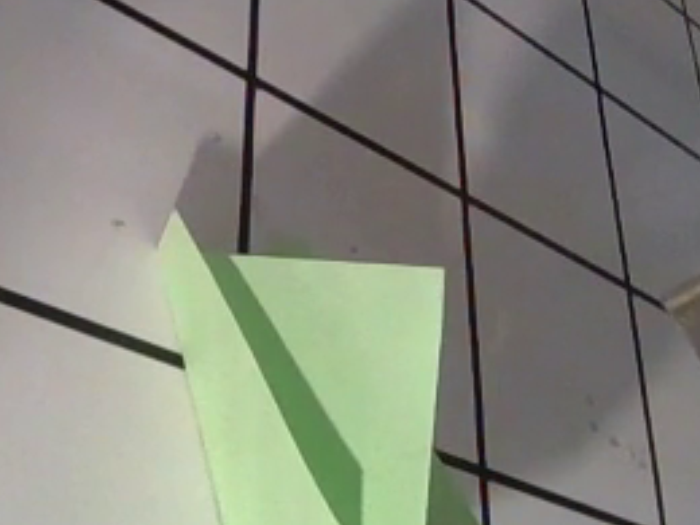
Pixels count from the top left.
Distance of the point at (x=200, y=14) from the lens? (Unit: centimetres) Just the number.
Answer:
32.1
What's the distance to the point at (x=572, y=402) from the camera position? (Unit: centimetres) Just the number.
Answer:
39.5
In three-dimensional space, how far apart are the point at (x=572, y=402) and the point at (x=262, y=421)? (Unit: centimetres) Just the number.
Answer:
17.8
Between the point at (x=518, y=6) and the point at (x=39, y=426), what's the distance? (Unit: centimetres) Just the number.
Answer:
31.5
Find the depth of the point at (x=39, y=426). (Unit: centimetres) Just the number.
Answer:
23.3
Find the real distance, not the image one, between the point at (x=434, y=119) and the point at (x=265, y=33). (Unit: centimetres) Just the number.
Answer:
8.1
